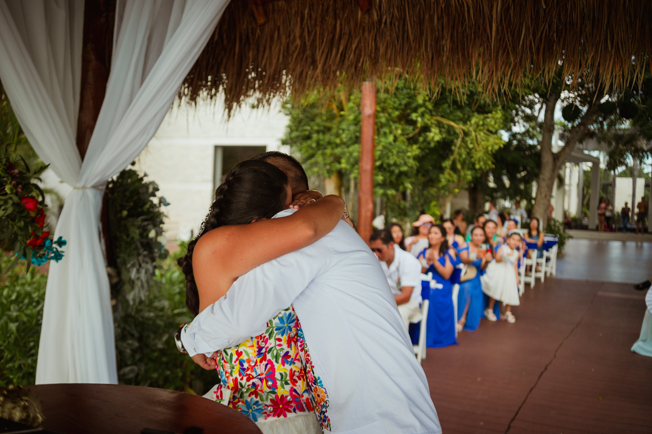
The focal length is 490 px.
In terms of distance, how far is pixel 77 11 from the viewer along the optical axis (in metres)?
3.02

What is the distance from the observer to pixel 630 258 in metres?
15.2

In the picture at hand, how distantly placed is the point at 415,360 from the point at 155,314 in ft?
8.74

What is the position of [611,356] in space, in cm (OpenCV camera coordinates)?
(331, 161, 562)

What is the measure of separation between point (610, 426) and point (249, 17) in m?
4.15

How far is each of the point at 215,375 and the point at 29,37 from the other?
9.94ft

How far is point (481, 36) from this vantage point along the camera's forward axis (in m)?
3.14

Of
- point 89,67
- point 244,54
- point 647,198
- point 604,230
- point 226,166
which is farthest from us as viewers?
point 604,230

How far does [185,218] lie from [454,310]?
36.7 ft

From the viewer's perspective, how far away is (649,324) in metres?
5.57

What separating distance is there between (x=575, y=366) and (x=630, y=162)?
5.03 m

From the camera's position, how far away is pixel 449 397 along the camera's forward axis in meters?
4.24

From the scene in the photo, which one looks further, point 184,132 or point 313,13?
point 184,132

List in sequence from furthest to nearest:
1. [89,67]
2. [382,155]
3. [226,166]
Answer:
[226,166]
[382,155]
[89,67]

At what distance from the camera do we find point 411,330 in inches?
215

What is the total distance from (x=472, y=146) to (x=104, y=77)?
711 centimetres

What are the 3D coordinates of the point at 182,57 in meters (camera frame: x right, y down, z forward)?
(-0.81, -0.90, 2.73)

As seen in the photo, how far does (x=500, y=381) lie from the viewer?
15.4 ft

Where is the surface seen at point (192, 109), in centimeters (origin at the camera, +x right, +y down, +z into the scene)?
(-124, -100, 452)

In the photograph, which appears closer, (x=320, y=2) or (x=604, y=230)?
(x=320, y=2)

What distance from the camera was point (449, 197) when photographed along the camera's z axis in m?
10.7

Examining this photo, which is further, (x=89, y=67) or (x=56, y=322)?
(x=89, y=67)

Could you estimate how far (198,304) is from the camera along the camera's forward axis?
1.87 metres
